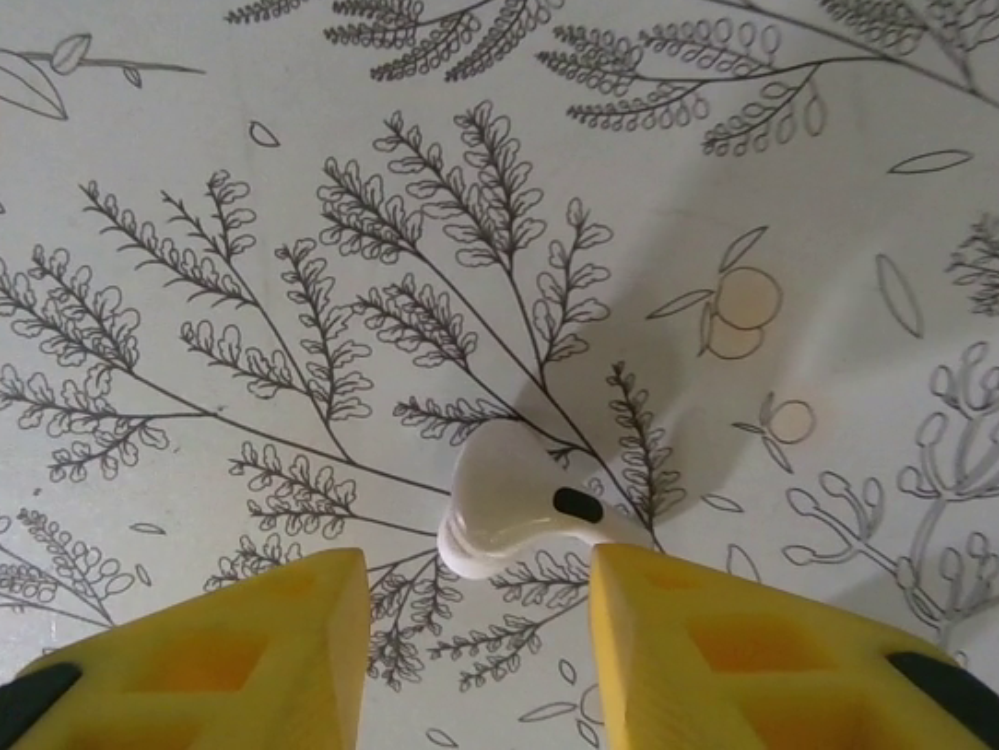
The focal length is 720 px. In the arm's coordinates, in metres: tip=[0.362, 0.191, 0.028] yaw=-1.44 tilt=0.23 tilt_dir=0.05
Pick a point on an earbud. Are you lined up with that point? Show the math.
Earbud: pixel (513, 500)
Spot straight below the gripper: (477, 533)
Gap right in the picture ≈ 0.006 m
Gap up in the picture ≈ 0.004 m
Picture right, in the arm's axes = (cos(yaw), sin(yaw)) = (cos(-1.44), sin(-1.44)) = (0.130, -0.991)
Picture up, in the arm's axes = (-sin(yaw), cos(yaw)) = (0.991, 0.130)
Move = gap right × picture right + gap up × picture up = 0.006 × (0.130, -0.991) + 0.004 × (0.991, 0.130) = (0.005, -0.005) m
Goal = tip + move = (0.362, 0.191) + (0.005, -0.005) = (0.367, 0.186) m
Distance to move = √(0.005² + (-0.005)²) = 0.007 m
Lined up (within 0.02 m)? 0.007 < 0.02, so yes
